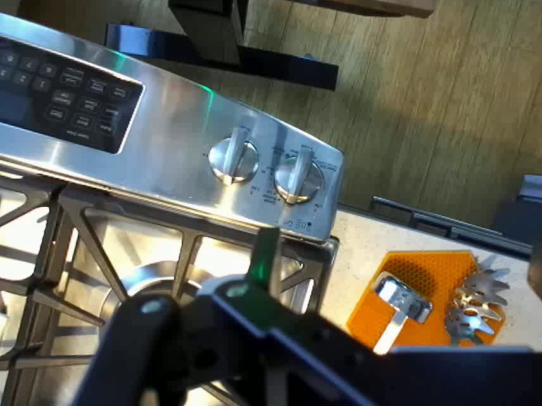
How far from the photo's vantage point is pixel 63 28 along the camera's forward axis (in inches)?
51.10

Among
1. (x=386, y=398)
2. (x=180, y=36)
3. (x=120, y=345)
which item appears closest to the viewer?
(x=386, y=398)

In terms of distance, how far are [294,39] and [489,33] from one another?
59.7 centimetres

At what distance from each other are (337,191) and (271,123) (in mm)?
102

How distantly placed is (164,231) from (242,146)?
126 mm

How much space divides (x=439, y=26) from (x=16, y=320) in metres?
1.307

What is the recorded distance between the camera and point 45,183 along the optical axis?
0.471 m

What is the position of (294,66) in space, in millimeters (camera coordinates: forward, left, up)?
(1309, -67, 386)

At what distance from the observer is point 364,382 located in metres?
0.078

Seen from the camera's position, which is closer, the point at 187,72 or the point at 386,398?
the point at 386,398

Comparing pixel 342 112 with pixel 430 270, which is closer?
pixel 430 270

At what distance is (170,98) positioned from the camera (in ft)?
1.621

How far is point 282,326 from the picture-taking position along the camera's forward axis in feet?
0.315

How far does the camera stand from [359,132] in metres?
1.379

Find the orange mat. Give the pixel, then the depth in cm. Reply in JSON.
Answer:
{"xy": [442, 281], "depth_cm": 52.1}

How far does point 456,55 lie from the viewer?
1357mm

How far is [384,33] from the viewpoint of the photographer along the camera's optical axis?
1345 mm

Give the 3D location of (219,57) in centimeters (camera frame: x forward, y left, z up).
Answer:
(110.0, 11.8, 34.0)
